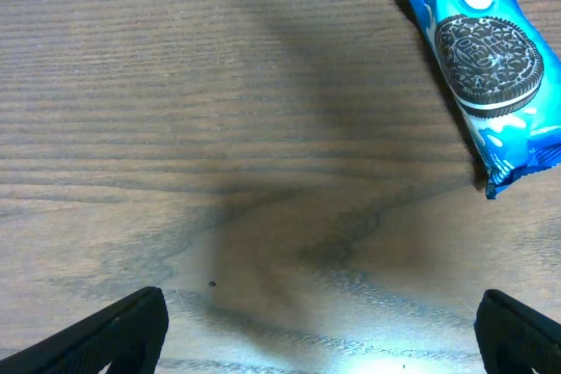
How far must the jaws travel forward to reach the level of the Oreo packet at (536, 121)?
Approx. 5.6 centimetres.
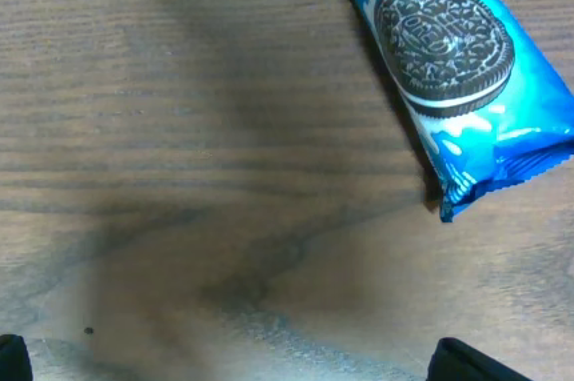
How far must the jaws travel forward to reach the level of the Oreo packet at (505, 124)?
Approx. 5.6 centimetres.
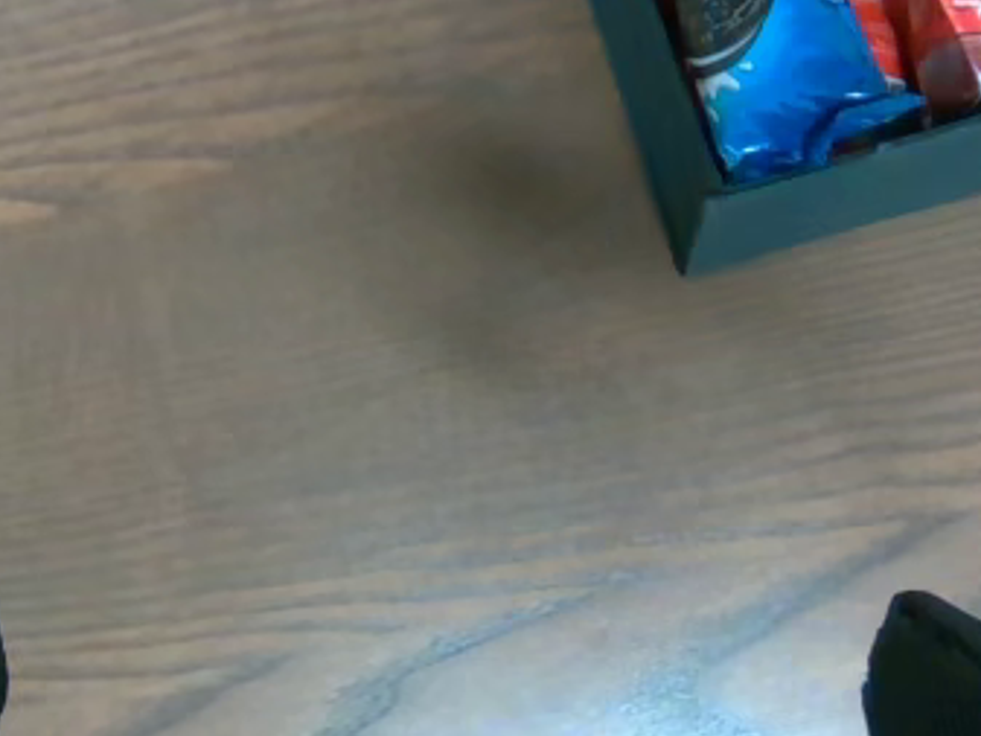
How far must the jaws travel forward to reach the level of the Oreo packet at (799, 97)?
Approx. 16.7 centimetres.
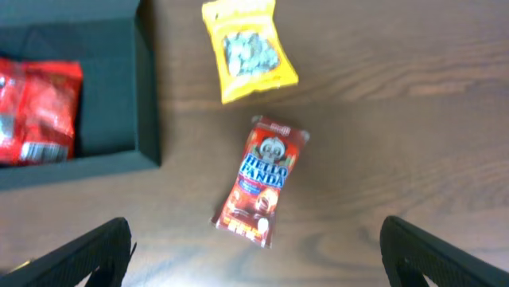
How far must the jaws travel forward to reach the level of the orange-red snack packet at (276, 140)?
Approx. 21.3 centimetres.
